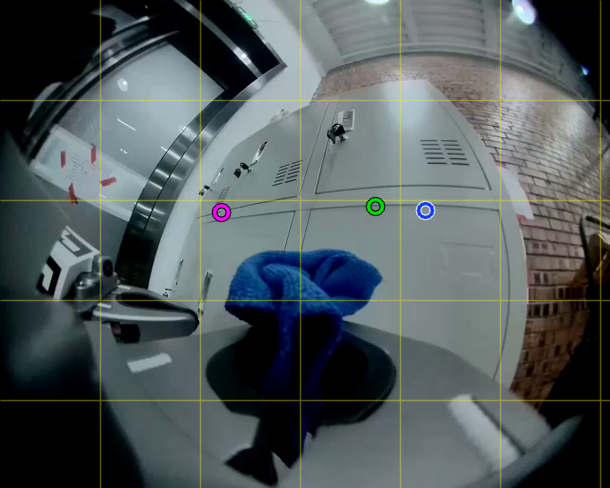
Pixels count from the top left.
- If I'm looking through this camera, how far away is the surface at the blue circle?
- roughly 14.0 cm
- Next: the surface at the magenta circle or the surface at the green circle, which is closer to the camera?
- the surface at the green circle
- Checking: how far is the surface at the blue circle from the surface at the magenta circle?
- roughly 48.3 cm
